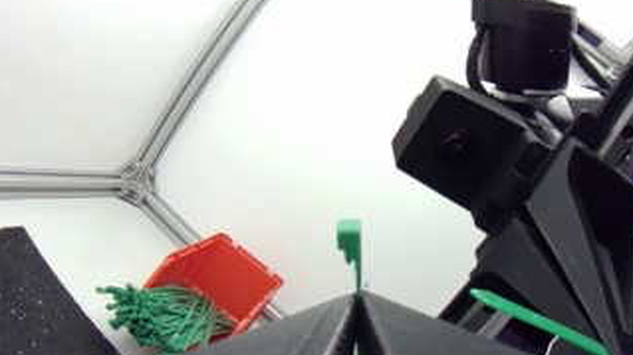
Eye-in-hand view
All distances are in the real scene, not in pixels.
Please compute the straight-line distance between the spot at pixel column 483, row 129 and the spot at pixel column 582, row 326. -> 9.9 cm.
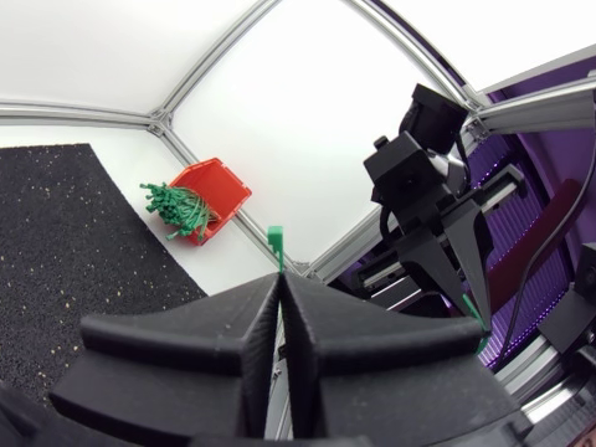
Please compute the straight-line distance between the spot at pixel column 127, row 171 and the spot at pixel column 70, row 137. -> 16.9 cm.
